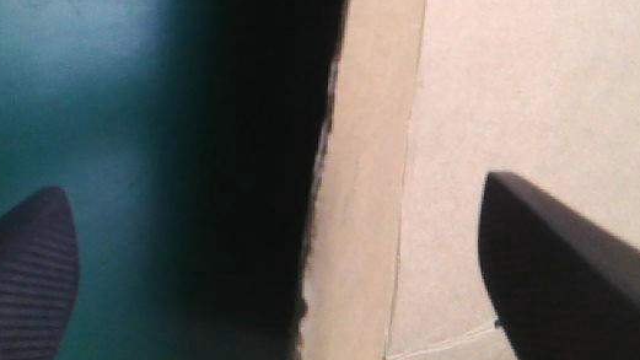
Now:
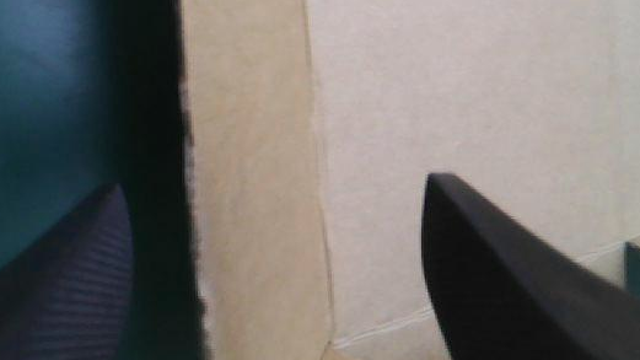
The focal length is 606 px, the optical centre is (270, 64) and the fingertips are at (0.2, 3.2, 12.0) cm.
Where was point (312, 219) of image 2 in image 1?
[393, 227]
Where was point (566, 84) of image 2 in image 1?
[635, 118]
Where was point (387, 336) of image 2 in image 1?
[436, 355]
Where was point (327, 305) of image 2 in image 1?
[388, 319]
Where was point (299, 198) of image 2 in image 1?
[388, 203]
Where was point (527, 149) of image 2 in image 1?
[590, 178]
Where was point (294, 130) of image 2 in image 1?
[396, 131]
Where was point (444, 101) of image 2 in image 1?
[529, 120]
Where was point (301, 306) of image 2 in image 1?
[370, 317]
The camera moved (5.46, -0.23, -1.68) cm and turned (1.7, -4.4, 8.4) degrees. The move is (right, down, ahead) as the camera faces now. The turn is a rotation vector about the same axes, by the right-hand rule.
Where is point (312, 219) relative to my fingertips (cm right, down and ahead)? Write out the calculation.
Match in image 1: (393, 227)
Lens distortion: small
With the camera's turn undone = (393, 227) rotated by (-1.7, 4.4, -8.4) degrees = (468, 226)
Disparity in x = 468 - 312 = 156 px
Pixels from centre = 468 - 270 = 198 px
Depth = (focal length * move right - pixels from centre * move ahead) / disparity = (606 * 5.46 - 198 * (-1.68)) / 156 = (3308.76 - (-332.64)) / 156 = 3641.4 / 156 = 23.3 cm
Right of the camera = (x - centre x) * depth / focal length = (312 - 270) * 23.3 / 606 = 1.6 cm
Down from the camera = (y - centre y) * depth / focal length = (219 - 64) * 23.3 / 606 = 6.0 cm
From the fingertips = (right, down, depth) - fingertips = (1.6, 6.0, 23.3) - (0.2, 3.2, 12.0) = (1.4, 2.8, 11.3) cm
Between the fingers? no
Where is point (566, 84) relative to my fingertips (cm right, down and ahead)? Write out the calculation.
Match in image 1: (635, 118)
Lens distortion: small
With the camera's turn undone = (635, 118) rotated by (-1.7, 4.4, -8.4) degrees = (708, 79)
Disparity in x = 708 - 566 = 142 px
Pixels from centre = 708 - 270 = 438 px
Depth = (focal length * move right - pixels from centre * move ahead) / disparity = (606 * 5.46 - 438 * (-1.68)) / 142 = (3308.76 - (-735.84)) / 142 = 4044.6 / 142 = 28.5 cm
Right of the camera = (x - centre x) * depth / focal length = (566 - 270) * 28.5 / 606 = 13.9 cm
Down from the camera = (y - centre y) * depth / focal length = (84 - 64) * 28.5 / 606 = 0.9 cm
From the fingertips = (right, down, depth) - fingertips = (13.9, 0.9, 28.5) - (0.2, 3.2, 12.0) = (13.7, -2.3, 16.5) cm
Between the fingers? no
